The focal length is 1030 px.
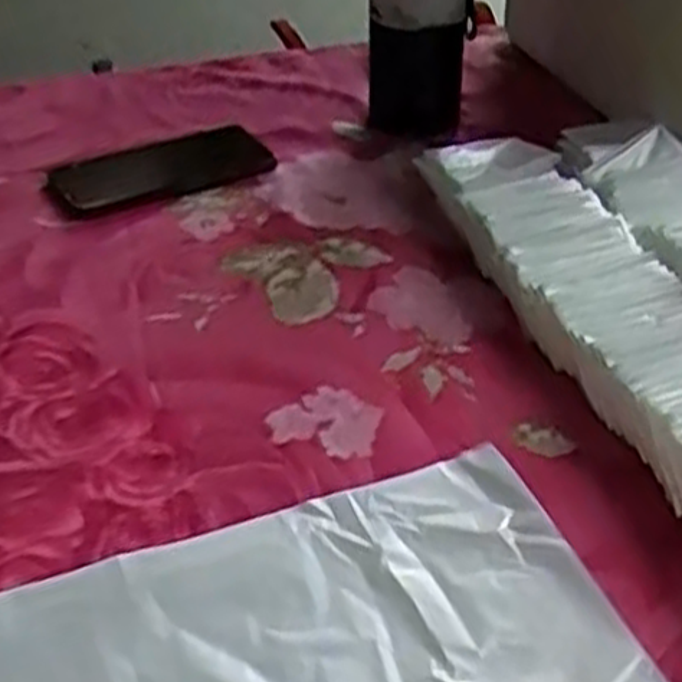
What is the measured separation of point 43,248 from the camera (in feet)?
2.261

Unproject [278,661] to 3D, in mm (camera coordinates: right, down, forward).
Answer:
(-27, 138, 453)

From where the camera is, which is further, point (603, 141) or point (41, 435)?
point (603, 141)

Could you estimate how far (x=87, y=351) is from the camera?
0.621 meters

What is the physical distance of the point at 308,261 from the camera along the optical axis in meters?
0.690

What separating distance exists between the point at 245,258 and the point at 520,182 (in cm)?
19.3

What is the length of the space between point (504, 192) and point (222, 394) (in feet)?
0.782

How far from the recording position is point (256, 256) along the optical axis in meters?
0.692

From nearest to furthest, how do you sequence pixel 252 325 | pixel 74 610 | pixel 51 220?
pixel 74 610, pixel 252 325, pixel 51 220

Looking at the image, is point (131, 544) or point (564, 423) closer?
point (131, 544)

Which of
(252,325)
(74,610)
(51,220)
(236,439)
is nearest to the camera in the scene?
(74,610)

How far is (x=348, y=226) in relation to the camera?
2.372ft

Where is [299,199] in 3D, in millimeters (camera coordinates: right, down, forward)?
(-29, -103, 743)

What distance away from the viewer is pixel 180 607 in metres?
0.468

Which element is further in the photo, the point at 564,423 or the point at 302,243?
the point at 302,243

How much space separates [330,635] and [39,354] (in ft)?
0.854

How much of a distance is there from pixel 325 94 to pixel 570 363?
0.384m

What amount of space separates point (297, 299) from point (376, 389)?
0.095m

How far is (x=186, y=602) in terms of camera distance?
471mm

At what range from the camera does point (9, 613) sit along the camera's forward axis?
1.531 ft

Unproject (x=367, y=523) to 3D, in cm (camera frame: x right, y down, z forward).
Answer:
(1.3, 8.9, 50.8)

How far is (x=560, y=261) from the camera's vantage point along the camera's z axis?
624mm

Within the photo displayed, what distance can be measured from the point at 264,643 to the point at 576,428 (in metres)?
0.212
